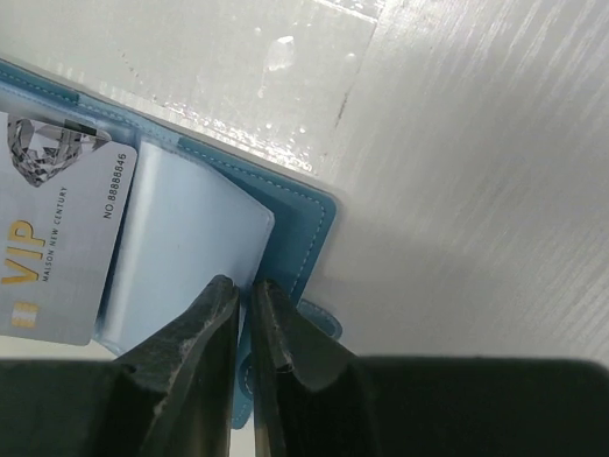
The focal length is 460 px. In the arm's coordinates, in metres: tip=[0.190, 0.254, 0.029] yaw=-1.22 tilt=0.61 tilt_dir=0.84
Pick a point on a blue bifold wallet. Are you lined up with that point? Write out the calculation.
Blue bifold wallet: pixel (209, 212)
Where the gripper would land if lowered straight down: (251, 284)
Offset right in the picture ≈ -0.018 m
Offset up in the picture ≈ 0.021 m
Picture right, in the arm's axes = (cos(yaw), sin(yaw)) = (cos(-1.22), sin(-1.22)) = (0.344, -0.939)
Picture up, in the arm's axes = (-sin(yaw), cos(yaw)) = (0.939, 0.344)
Move = offset right * picture right + offset up * picture up = -0.018 * (0.344, -0.939) + 0.021 * (0.939, 0.344) = (0.014, 0.024) m
Goal = tip + move = (0.190, 0.254) + (0.014, 0.024) = (0.204, 0.278) m
Length of the move = sqrt(0.014^2 + 0.024^2) = 0.028 m
Lined up (within 0.02 m)? 0.028 >= 0.02, so no
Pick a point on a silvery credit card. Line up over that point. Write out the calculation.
Silvery credit card: pixel (29, 253)
Where the gripper would land if lowered straight down: (251, 284)
Offset right in the picture ≈ -0.081 m
Offset up in the picture ≈ 0.004 m
Picture right, in the arm's axes = (cos(yaw), sin(yaw)) = (cos(-1.22), sin(-1.22)) = (0.344, -0.939)
Picture up, in the arm's axes = (-sin(yaw), cos(yaw)) = (0.939, 0.344)
Move = offset right * picture right + offset up * picture up = -0.081 * (0.344, -0.939) + 0.004 * (0.939, 0.344) = (-0.024, 0.077) m
Goal = tip + move = (0.190, 0.254) + (-0.024, 0.077) = (0.166, 0.331) m
Length of the move = sqrt((-0.024)^2 + 0.077^2) = 0.081 m
Lined up to begin with (within 0.02 m)? 0.081 >= 0.02, so no
